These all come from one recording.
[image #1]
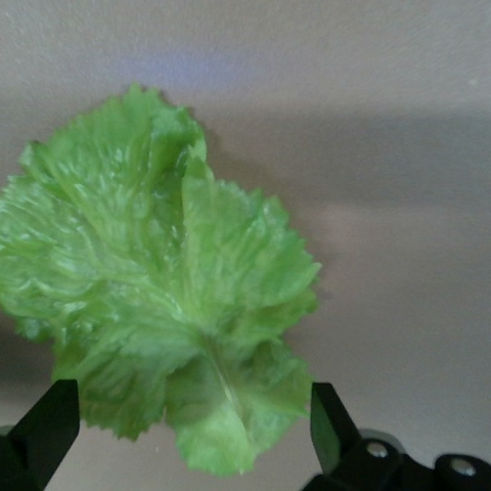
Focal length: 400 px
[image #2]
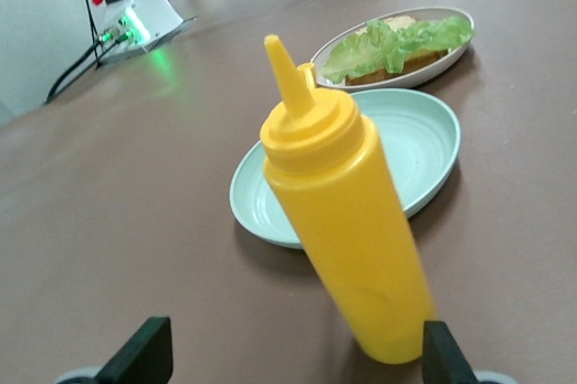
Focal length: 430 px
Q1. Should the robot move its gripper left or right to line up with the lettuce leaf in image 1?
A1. left

